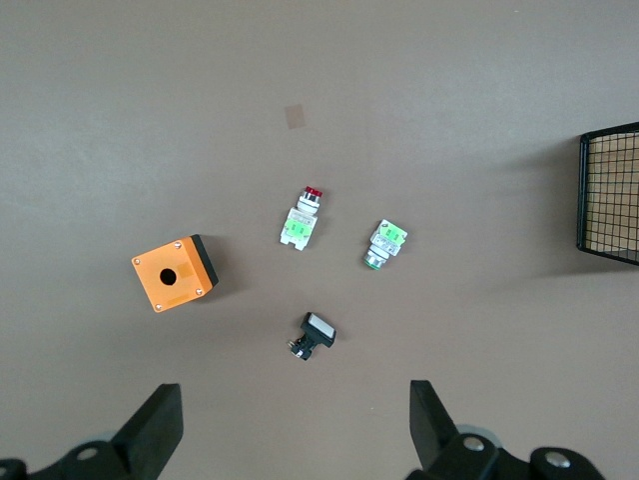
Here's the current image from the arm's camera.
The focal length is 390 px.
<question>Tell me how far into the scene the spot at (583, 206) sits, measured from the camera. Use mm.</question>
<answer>515 millimeters</answer>
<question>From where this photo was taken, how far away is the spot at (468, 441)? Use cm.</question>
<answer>10.6 centimeters</answer>
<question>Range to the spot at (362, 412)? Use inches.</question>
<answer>22.8 inches</answer>
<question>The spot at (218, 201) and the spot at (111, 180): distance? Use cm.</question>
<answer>15.2 centimeters</answer>
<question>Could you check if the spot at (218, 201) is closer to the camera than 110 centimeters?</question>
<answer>yes</answer>
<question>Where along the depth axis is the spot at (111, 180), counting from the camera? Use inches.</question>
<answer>21.0 inches</answer>
